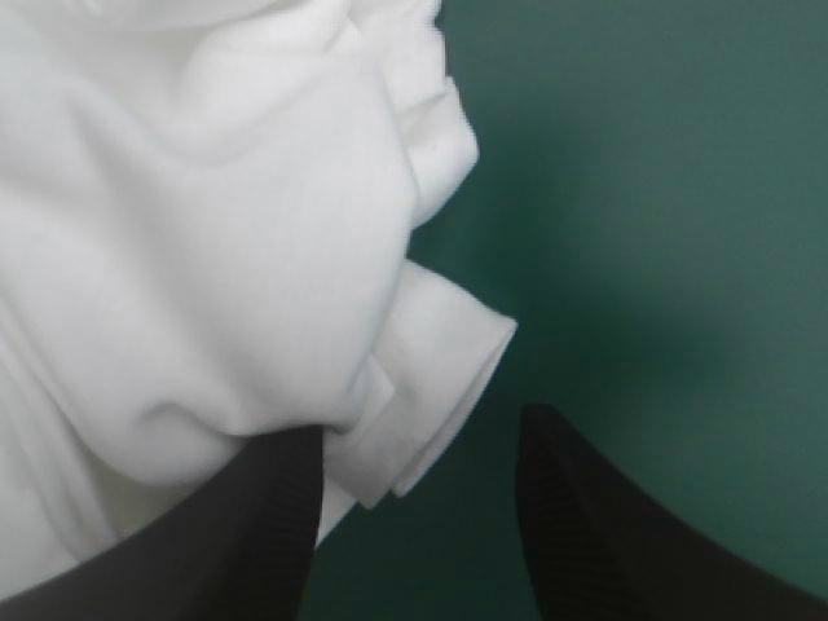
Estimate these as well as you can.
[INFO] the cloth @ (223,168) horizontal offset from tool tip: 31 millimeters to the left
